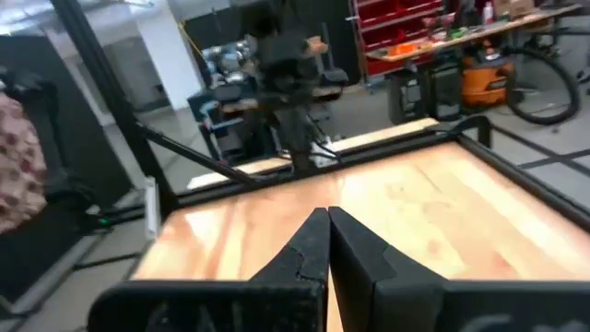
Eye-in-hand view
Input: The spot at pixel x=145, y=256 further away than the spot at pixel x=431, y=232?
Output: Yes
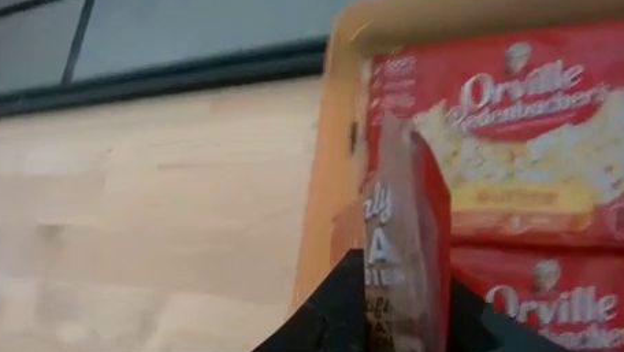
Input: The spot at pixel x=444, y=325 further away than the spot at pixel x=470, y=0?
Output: No
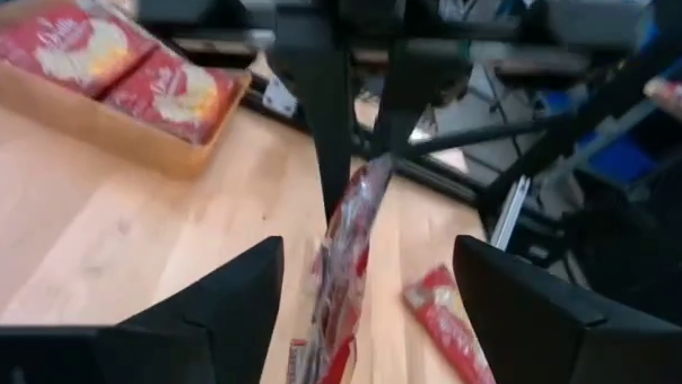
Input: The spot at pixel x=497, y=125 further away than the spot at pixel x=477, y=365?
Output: Yes
